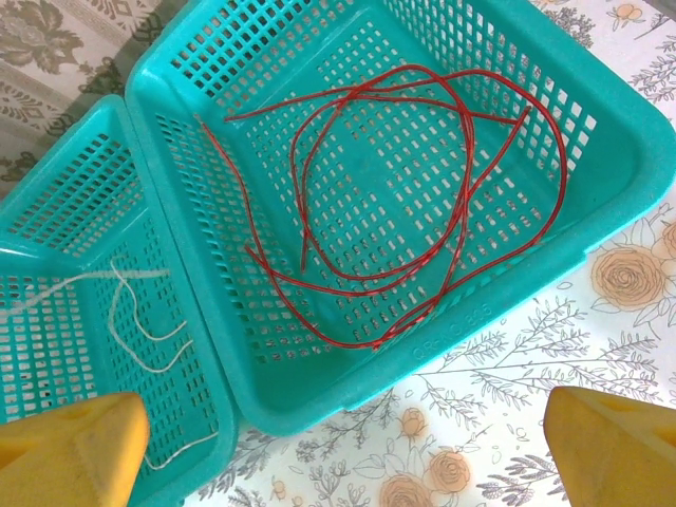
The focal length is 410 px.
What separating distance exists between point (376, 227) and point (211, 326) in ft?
0.503

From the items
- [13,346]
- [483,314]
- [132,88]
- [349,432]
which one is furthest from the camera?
[13,346]

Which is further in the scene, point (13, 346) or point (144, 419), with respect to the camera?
point (13, 346)

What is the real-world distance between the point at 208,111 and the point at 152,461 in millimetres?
349

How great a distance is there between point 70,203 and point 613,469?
20.29 inches

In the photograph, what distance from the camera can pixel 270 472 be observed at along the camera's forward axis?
34.4cm

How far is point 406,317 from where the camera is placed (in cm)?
30.8

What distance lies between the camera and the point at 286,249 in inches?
14.60

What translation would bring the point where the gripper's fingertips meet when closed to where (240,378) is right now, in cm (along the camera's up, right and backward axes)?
(-4.1, -6.2, -15.7)

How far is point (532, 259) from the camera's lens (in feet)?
0.628

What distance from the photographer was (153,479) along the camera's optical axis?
0.389 metres

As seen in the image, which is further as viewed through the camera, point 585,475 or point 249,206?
point 249,206

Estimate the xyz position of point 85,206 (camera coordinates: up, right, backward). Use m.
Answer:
(0.052, -0.284, -0.454)

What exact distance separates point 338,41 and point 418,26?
0.098 m

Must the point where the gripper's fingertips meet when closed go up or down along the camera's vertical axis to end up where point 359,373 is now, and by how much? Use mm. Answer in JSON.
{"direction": "down", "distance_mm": 28}

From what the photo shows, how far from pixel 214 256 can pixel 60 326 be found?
274 millimetres

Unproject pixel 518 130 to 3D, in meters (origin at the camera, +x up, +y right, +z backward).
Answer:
(0.078, 0.113, -0.262)

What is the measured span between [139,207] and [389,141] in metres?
0.303

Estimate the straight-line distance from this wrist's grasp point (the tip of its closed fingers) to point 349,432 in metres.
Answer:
0.251

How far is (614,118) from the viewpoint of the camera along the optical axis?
0.624 feet

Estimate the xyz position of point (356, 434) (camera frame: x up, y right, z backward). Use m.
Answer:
(-0.141, 0.012, -0.318)

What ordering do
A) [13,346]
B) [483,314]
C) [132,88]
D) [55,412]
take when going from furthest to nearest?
[13,346], [132,88], [483,314], [55,412]

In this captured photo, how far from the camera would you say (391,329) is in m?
0.308

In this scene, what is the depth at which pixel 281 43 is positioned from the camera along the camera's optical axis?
39.7cm

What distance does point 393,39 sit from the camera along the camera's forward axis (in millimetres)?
374

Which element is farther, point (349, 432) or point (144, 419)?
point (349, 432)

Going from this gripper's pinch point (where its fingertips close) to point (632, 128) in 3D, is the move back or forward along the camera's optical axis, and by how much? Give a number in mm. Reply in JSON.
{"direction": "forward", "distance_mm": 90}
